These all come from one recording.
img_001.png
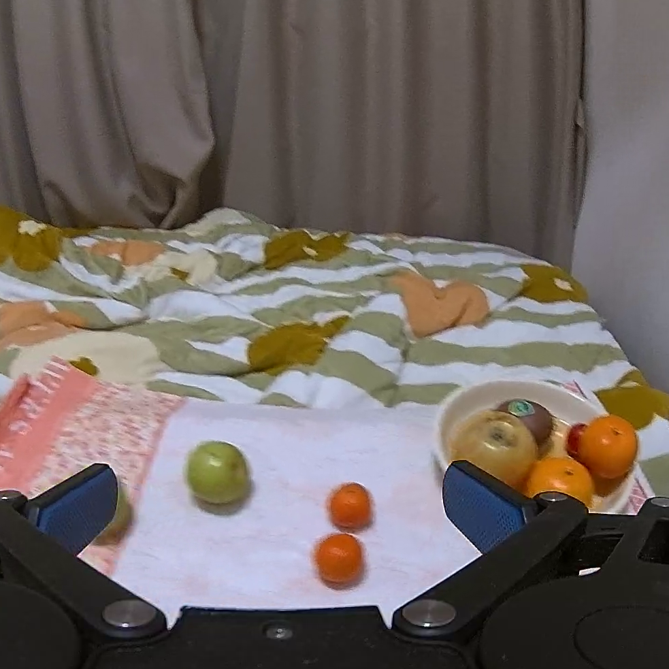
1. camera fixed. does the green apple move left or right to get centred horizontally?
right
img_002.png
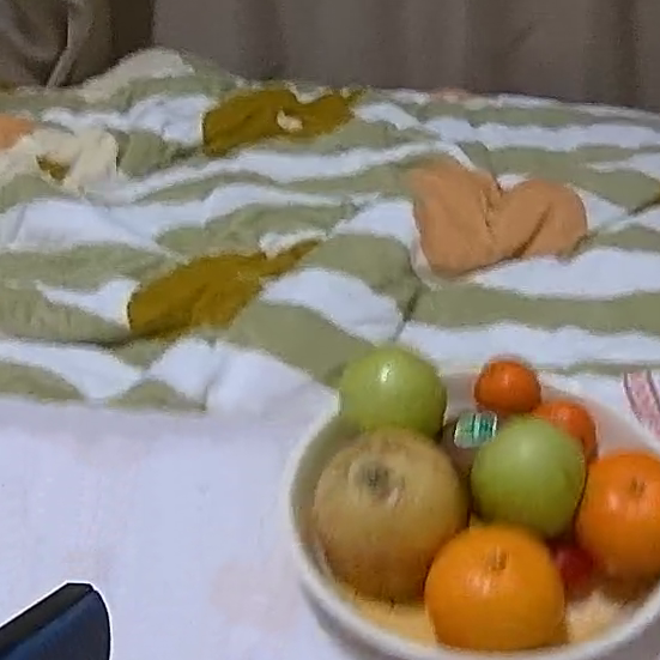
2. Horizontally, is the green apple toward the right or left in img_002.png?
right
